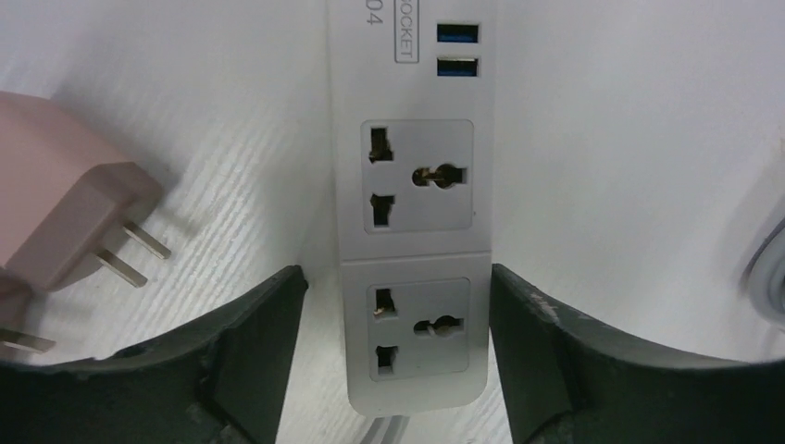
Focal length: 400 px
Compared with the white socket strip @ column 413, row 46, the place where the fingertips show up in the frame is lower.
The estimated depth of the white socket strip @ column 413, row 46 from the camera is 0.110 m.
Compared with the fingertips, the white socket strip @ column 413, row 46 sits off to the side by 0.006 m to the right.
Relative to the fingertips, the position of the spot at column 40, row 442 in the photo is lower.
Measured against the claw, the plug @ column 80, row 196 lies left.
